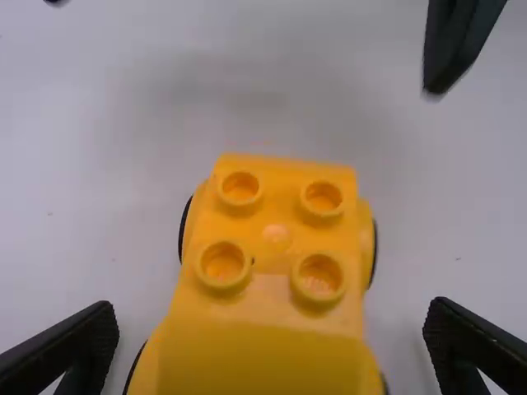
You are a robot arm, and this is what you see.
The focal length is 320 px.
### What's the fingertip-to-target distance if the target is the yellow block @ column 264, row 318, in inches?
1.2 in

